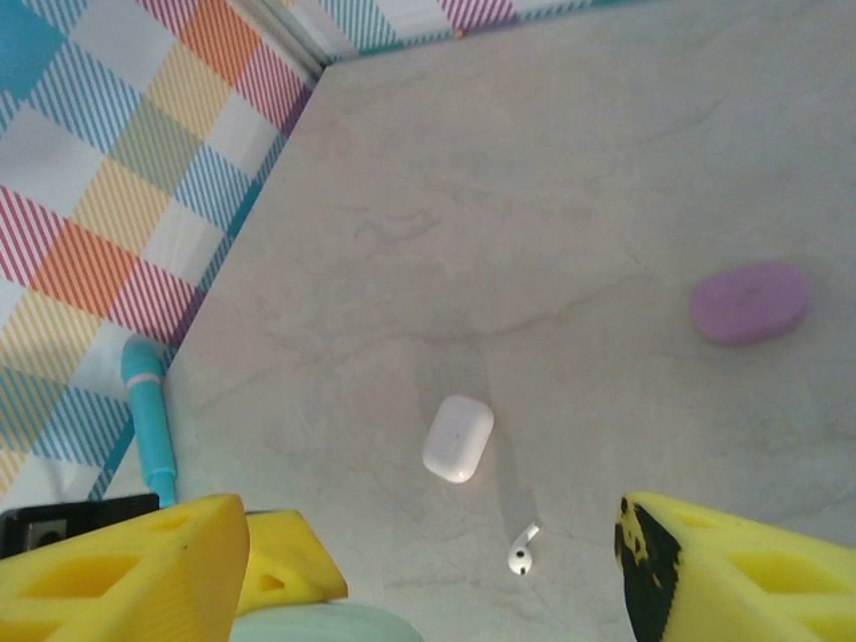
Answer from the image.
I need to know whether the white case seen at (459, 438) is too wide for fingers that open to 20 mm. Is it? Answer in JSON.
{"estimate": true}
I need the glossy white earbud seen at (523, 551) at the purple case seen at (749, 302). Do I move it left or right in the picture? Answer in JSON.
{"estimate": "right"}
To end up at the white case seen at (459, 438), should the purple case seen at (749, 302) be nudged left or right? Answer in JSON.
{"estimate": "left"}
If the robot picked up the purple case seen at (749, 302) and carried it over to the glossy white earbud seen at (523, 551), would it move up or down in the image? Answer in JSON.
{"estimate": "down"}
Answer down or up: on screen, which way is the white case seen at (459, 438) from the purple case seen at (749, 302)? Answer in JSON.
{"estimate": "down"}
